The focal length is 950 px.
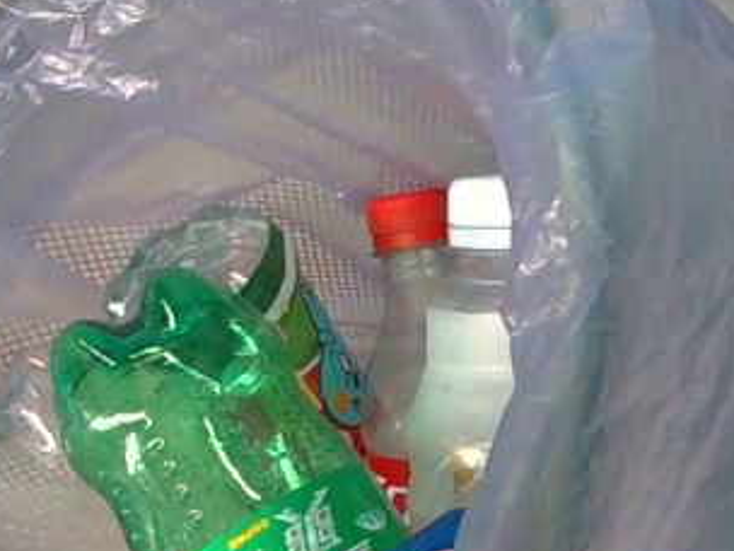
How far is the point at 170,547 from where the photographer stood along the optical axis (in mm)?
219

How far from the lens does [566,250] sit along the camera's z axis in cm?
10.2

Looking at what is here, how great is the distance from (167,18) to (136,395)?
9.5 centimetres

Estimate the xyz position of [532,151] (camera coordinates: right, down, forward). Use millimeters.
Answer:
(19, -15, 109)

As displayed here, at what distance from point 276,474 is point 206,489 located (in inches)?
0.64

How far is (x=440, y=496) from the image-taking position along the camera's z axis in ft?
0.746

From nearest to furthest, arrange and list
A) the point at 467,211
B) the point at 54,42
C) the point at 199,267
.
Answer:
the point at 467,211
the point at 54,42
the point at 199,267

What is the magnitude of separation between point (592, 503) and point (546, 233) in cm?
3.0

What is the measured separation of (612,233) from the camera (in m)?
0.102

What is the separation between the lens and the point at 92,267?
0.293 meters

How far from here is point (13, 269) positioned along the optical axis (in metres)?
0.290

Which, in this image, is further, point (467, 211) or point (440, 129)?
point (440, 129)

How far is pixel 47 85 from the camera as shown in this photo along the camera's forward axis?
0.264 metres

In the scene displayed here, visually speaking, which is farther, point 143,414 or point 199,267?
point 199,267

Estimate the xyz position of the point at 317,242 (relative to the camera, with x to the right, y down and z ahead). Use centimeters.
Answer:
(-1.5, -1.0, 29.4)

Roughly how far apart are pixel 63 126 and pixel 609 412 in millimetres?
211

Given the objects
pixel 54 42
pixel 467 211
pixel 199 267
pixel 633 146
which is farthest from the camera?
pixel 199 267

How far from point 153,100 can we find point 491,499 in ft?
0.643

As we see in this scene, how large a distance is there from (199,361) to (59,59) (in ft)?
0.302

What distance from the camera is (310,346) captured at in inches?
10.38

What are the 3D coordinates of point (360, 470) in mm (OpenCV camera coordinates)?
(-1, 47, 229)

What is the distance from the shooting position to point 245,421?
0.747ft

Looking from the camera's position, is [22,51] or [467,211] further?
[22,51]
